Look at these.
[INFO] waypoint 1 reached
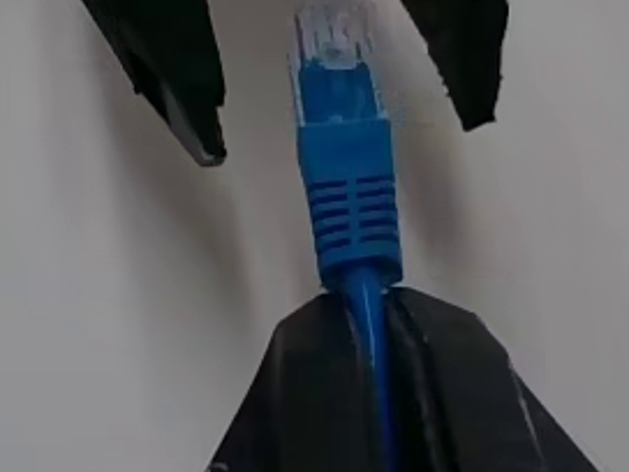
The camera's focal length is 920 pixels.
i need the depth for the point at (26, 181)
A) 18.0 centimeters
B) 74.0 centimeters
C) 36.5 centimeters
A

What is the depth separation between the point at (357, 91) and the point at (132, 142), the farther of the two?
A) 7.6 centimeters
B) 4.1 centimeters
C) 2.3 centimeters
A

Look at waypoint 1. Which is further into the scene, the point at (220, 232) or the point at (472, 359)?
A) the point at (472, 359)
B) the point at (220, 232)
B

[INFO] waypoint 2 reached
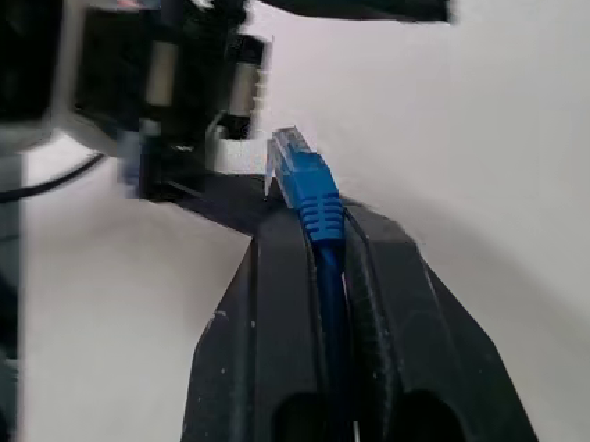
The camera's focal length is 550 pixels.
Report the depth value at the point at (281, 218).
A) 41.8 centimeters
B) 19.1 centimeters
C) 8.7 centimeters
C

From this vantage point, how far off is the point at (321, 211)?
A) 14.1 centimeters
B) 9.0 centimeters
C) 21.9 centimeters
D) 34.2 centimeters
B

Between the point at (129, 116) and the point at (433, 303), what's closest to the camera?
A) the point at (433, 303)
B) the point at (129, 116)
A

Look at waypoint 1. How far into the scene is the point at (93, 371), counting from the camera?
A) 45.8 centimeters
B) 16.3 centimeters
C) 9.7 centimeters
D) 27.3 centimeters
B

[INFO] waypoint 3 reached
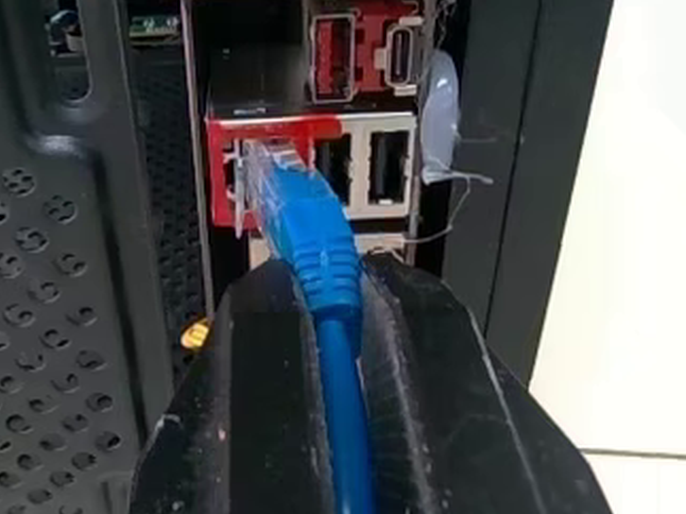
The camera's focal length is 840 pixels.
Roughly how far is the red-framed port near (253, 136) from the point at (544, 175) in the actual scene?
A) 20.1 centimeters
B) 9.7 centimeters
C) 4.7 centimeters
C

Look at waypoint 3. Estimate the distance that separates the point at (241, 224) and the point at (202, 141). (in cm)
1.6 centimeters

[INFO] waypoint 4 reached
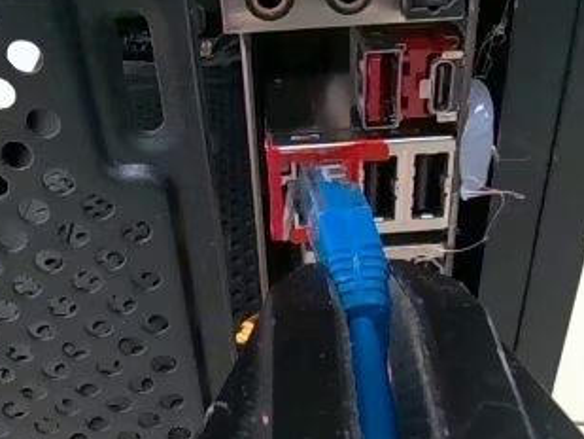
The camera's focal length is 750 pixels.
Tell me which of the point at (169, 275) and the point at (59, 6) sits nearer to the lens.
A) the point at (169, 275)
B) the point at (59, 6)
B

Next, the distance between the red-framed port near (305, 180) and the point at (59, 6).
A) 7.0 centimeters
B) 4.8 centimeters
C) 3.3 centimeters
B

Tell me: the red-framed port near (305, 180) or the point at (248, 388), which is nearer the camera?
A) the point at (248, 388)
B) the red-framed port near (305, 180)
A

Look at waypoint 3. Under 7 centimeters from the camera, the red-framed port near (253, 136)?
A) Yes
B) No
B

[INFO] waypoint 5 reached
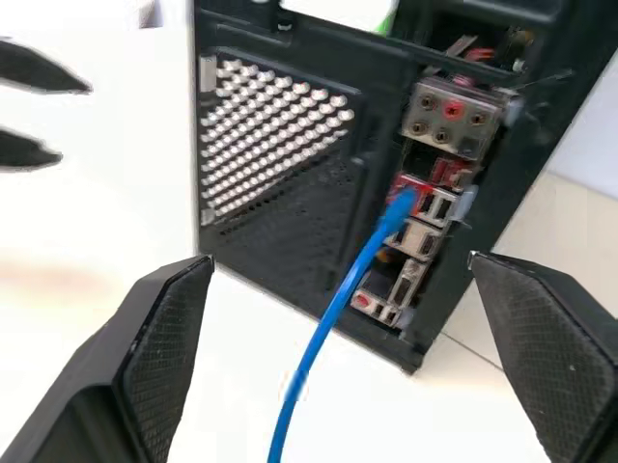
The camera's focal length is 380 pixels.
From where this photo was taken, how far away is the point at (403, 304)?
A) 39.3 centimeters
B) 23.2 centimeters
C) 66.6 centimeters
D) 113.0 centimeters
B

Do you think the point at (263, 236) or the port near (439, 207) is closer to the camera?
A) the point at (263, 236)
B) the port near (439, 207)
B

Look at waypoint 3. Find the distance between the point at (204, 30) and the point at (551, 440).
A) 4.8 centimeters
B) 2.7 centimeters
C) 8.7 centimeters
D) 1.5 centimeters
C

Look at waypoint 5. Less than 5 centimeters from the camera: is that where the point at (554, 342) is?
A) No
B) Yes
A

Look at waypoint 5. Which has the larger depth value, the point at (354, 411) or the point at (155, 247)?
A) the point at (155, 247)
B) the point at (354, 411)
A

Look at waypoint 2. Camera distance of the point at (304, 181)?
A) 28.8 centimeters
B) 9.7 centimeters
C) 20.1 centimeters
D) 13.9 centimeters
B

